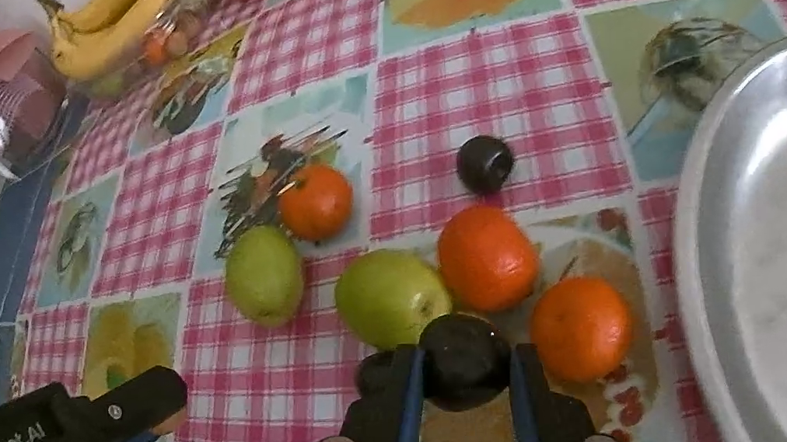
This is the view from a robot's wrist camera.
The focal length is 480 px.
Operator: Depth estimate for the green fruit @ (386, 293), please.
Robot: Roughly 169 mm from the viewpoint.
Operator: In terms of depth, which comes first from the camera: the tangerine @ (317, 198) or the orange @ (581, 321)?
Robot: The orange, I think.
Operator: What would you say the width of the orange @ (581, 321) is?
Robot: Approximately 35 mm.
